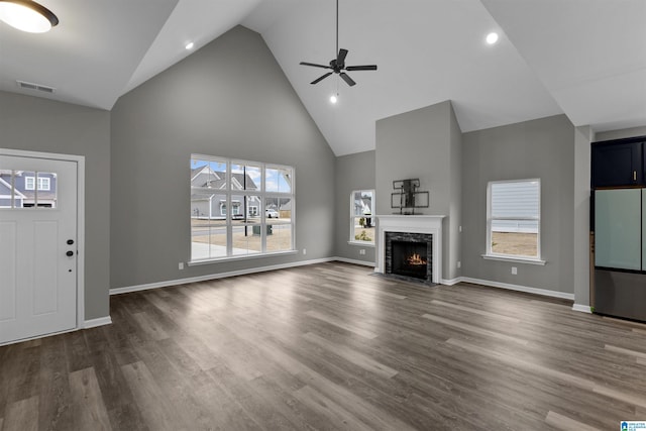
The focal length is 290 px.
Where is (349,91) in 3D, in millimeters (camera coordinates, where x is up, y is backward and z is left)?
(2811, -6559, -606)

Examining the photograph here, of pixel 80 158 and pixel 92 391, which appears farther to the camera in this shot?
pixel 80 158

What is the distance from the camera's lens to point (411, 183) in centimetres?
621

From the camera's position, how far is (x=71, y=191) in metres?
3.46

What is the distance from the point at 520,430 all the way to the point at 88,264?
4.59 metres

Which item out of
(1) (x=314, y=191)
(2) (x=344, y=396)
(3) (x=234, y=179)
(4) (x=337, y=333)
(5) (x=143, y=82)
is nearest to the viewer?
(2) (x=344, y=396)

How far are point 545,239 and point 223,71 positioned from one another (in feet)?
23.2

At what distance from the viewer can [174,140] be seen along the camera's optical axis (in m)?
5.61

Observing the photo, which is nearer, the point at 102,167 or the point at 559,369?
the point at 559,369

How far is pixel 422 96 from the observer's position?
579 centimetres

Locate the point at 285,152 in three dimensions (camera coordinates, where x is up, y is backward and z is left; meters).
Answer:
(1.59, -7.34, 0.96)

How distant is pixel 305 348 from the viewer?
3.04 metres

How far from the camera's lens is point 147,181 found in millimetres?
5320

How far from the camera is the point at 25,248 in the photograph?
320cm

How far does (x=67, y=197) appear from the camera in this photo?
3439mm

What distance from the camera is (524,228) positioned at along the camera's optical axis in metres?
5.38

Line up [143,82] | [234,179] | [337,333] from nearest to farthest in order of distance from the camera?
[337,333] → [143,82] → [234,179]

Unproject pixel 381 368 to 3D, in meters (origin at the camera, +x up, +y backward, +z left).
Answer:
(-1.40, -2.64, -0.53)

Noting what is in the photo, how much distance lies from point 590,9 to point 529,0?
50cm

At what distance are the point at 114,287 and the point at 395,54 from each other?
6465mm

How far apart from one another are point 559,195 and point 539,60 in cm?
306

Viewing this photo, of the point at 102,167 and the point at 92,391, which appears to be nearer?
the point at 92,391

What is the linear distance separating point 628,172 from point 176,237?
7318mm
